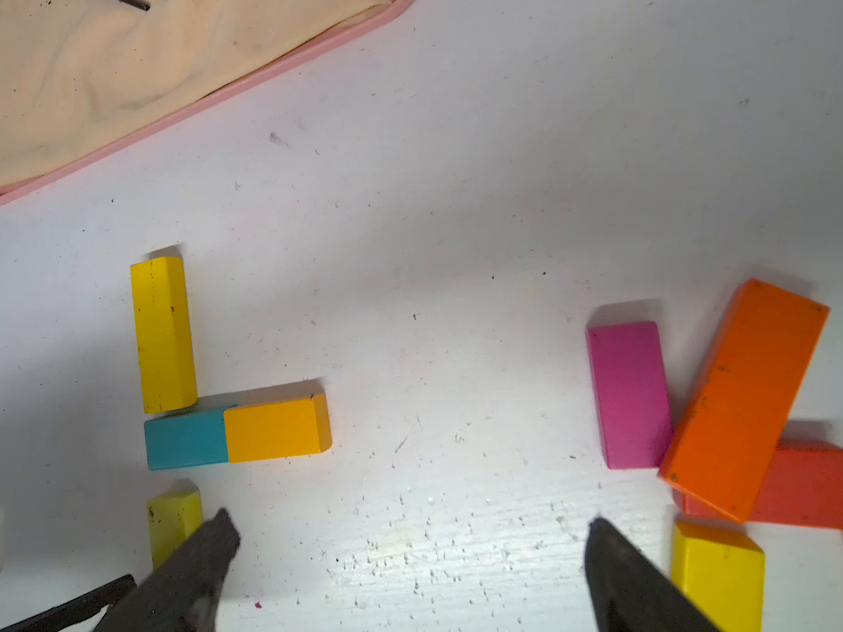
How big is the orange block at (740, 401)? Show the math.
True span ≈ 8.8 cm
Opposite edges: (701, 501), (785, 290)
Apparent span = √((785 − 701)² + (501 − 290)²) = 227 px
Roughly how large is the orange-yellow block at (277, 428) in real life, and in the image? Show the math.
True span ≈ 6.2 cm
Opposite edges: (226, 437), (328, 421)
Apparent span = √((328 − 226)² + (437 − 421)²) = 103 px
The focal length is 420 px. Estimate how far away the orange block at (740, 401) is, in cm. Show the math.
Depth = focal length × true span ÷ apparent span = 420 × 8.8 ÷ 227 = 16.3 cm
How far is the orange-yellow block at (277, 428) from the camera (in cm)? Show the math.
Depth = focal length × true span ÷ apparent span = 420 × 6.2 ÷ 103 = 25.3 cm
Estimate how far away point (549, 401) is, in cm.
21.1
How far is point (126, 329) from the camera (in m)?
0.287
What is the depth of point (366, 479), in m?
0.236
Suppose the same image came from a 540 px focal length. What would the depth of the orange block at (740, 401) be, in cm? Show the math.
Depth = focal length × true span ÷ apparent span = 540 × 8.8 ÷ 227 = 20.9 cm
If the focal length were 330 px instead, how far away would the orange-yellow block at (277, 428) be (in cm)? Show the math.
Depth = focal length × true span ÷ apparent span = 330 × 6.2 ÷ 103 = 19.9 cm
